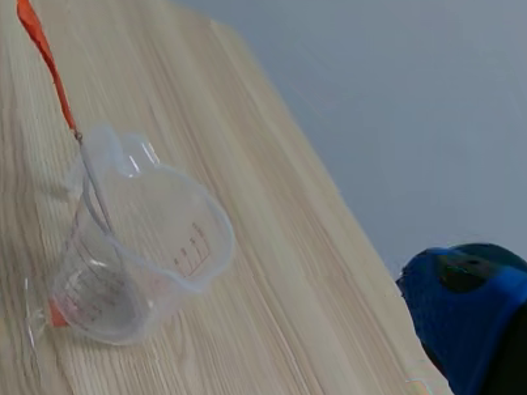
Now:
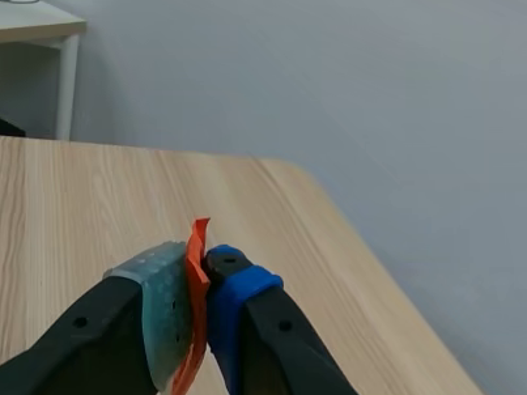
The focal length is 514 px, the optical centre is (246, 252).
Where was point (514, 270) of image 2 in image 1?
[383, 173]
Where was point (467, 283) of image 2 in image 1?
[344, 178]
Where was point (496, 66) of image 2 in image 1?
out of view
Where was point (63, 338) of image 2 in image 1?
on the gripper
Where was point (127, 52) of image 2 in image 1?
out of view
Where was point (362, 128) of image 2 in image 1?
[290, 17]
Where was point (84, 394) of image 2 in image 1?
on the gripper
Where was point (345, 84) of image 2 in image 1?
out of view
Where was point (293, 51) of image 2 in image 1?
out of view
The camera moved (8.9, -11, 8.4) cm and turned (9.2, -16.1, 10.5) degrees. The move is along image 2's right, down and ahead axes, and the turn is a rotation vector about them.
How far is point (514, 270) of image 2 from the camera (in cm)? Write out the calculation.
In image 1: (383, 173)
Lens distortion: small
Corrected for the turn = (383, 173) rotated by (-9.2, 16.1, -10.5) degrees = (539, 212)
Parallax in y = 212 - 270 = -58 px
Pixels from centre = 212 - 252 = -40 px
Depth = (focal length × move down - pixels from centre × move ahead) / parallax = (514 × (-11) - (-40) × 8.4) / (-58) = (-5654 - (-336)) / (-58) = -5318 / (-58) = 91.7 cm
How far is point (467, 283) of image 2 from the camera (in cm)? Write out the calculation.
In image 1: (344, 178)
Lens distortion: small
Corrected for the turn = (344, 178) rotated by (-9.2, 16.1, -10.5) degrees = (494, 226)
Parallax in y = 226 - 283 = -57 px
Pixels from centre = 226 - 252 = -26 px
Depth = (focal length × move down - pixels from centre × move ahead) / parallax = (514 × (-11) - (-26) × 8.4) / (-57) = (-5654 - (-218.4)) / (-57) = -5435.6 / (-57) = 95.4 cm
